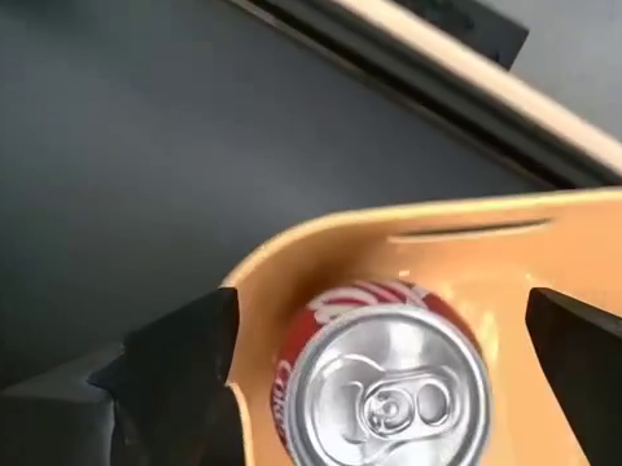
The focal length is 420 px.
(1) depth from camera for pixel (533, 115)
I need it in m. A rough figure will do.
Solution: 0.22
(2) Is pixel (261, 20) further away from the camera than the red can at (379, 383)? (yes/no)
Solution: yes
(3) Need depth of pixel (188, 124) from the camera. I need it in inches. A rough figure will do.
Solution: 10
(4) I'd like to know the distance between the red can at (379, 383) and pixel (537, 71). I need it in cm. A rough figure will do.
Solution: 117
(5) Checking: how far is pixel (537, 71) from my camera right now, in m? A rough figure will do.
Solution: 1.03
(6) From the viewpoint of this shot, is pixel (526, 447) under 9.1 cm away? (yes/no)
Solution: no
